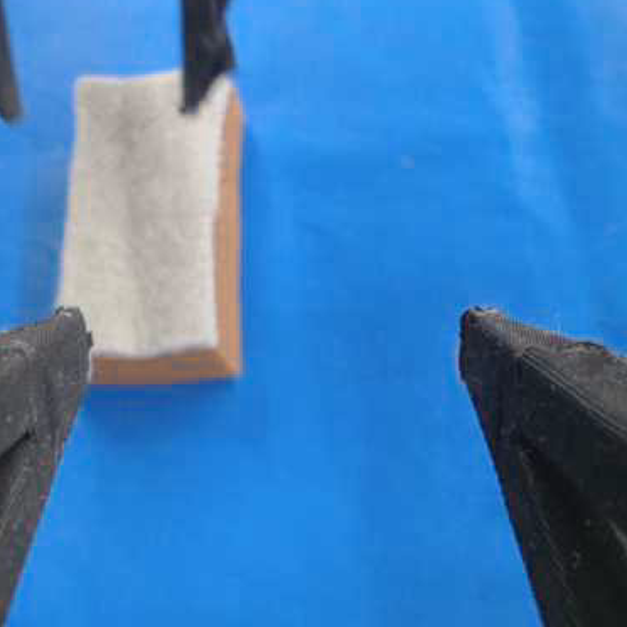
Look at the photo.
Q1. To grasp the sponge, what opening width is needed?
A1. ~5.9 cm

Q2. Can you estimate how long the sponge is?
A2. ~10.9 cm

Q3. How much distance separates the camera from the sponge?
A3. ~35.5 cm

